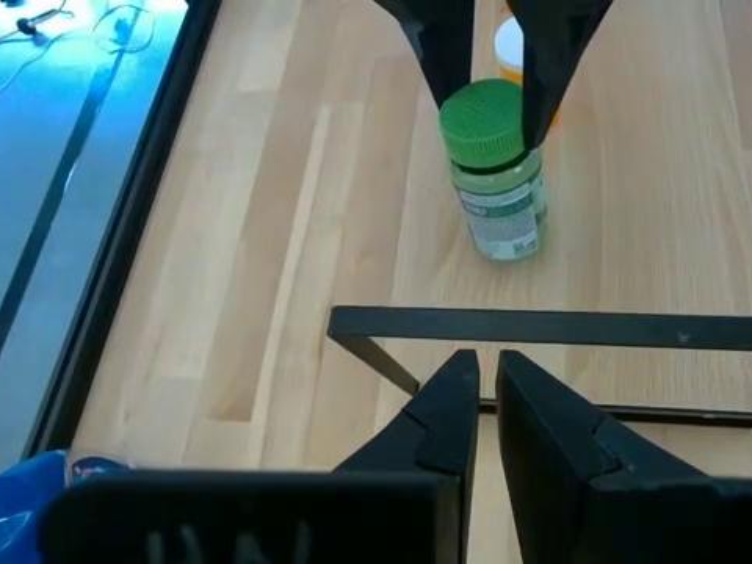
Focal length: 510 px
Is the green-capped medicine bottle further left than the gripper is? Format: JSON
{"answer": false}
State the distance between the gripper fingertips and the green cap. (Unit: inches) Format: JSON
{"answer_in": 6}
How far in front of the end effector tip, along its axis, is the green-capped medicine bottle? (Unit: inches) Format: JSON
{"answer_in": 6}
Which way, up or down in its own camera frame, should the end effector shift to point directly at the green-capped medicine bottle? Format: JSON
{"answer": "up"}
